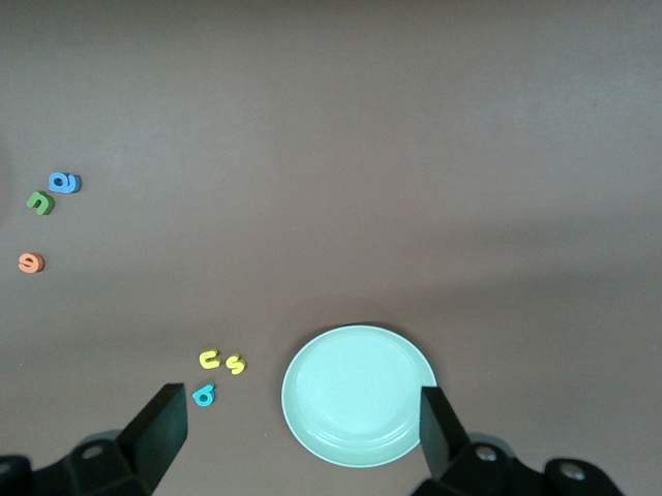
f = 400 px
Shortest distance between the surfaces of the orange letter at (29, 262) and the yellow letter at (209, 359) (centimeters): 23 centimetres
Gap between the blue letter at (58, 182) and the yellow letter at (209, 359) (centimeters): 26 centimetres
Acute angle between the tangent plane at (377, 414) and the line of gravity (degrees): 89 degrees
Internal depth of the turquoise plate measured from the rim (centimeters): 2 centimetres
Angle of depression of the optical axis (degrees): 80 degrees
